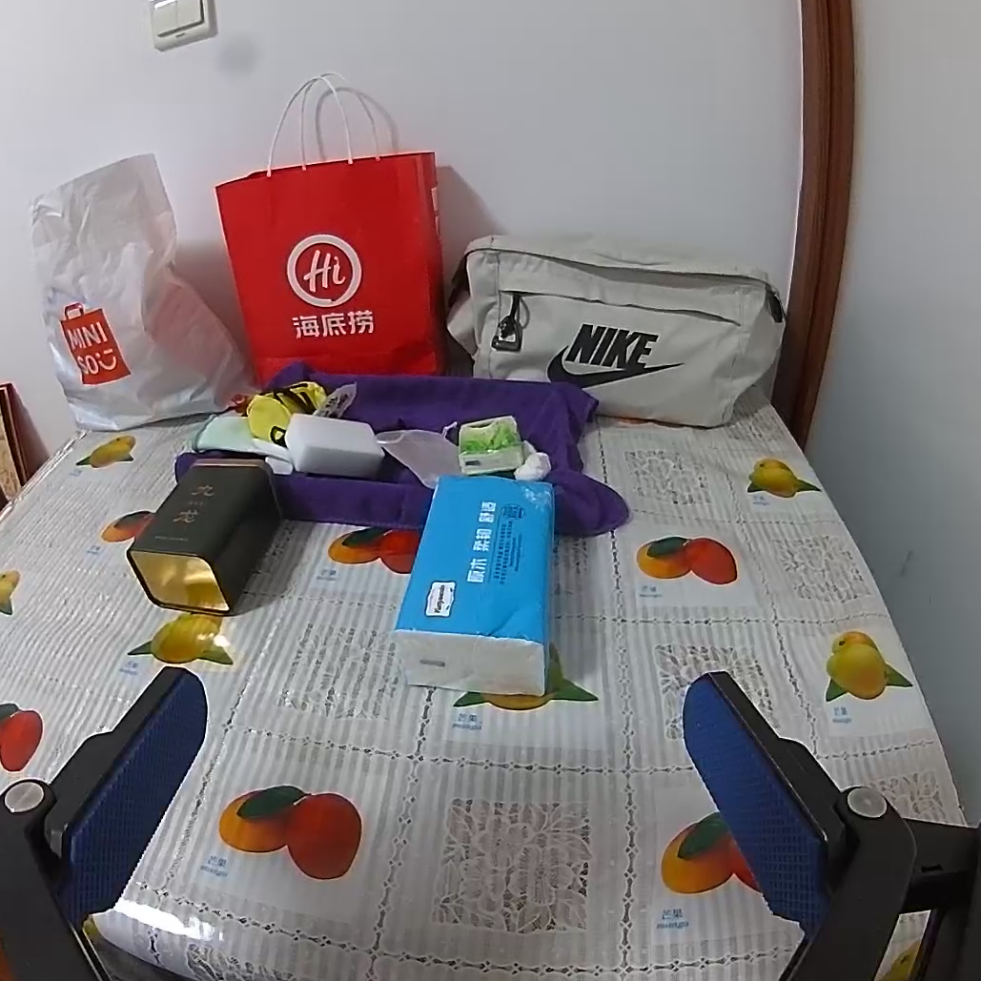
Could you tell me the width of the blue tissue pack (centimetres)? Tell me briefly.
The blue tissue pack is roughly 8.6 cm across.
In terms of distance to the camera, which is greater: the blue tissue pack or the cream Nike bag? Use a full sentence.
Measured from the camera, the farther of the blue tissue pack and the cream Nike bag is the cream Nike bag.
distance the blue tissue pack seen at (473, 623) and the purple cloth seen at (553, 413)
In centimetres, please. Use a full sentence.
The segment joining the blue tissue pack seen at (473, 623) and the purple cloth seen at (553, 413) has a length of 30.2 cm.
Quick one: depth of the purple cloth seen at (553, 413) (centimetres)? Use a full sentence.
The distance from the camera to the purple cloth seen at (553, 413) comes out to 57.0 cm.
